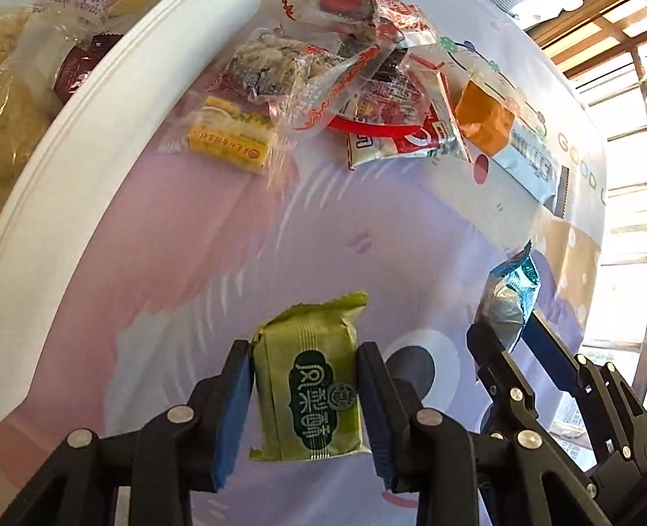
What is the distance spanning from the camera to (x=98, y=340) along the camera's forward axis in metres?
0.145

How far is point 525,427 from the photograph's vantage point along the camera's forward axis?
11.0cm

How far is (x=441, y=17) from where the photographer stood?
22.9 cm

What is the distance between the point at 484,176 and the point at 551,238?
9.2 cm

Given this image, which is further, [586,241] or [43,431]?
[586,241]

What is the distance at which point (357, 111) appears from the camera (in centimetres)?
17.7

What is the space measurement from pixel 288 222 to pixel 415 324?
0.315 feet

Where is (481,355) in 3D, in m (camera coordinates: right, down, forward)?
(0.082, 0.047, 0.159)

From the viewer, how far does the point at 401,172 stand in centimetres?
20.2

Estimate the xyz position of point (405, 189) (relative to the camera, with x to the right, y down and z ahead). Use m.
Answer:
(0.050, -0.044, 0.202)

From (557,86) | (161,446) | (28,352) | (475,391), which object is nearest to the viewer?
(161,446)

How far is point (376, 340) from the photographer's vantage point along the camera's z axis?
0.626 feet

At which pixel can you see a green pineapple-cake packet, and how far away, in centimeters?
(310, 384), 11.2 centimeters

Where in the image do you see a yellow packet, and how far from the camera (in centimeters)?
[230,139], 15.5 centimeters

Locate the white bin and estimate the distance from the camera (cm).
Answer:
[91, 139], 9.3 cm

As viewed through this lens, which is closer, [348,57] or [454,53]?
[348,57]

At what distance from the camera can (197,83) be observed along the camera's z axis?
162 mm

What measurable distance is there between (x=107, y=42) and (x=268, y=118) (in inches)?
4.12

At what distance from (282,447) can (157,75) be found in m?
0.152

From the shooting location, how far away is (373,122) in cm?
17.4
